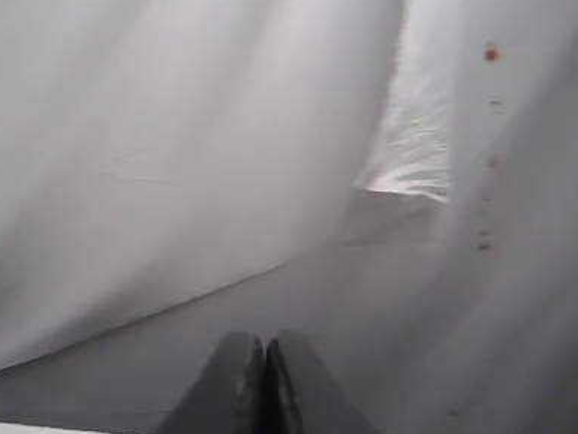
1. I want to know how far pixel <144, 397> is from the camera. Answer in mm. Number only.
1105
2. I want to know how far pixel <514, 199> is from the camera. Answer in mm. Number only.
954
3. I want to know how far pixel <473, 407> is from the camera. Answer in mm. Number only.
1051
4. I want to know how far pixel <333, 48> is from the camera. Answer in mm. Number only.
908
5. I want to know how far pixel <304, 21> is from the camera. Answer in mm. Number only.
899
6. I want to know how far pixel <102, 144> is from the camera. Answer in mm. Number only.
984
